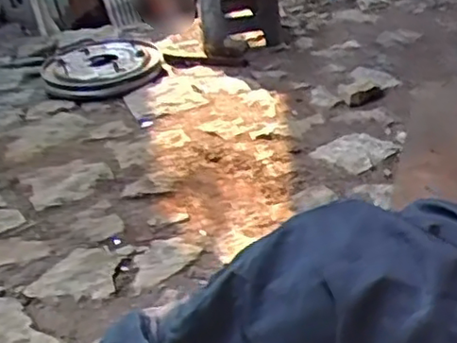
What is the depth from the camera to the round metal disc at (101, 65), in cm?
159.0
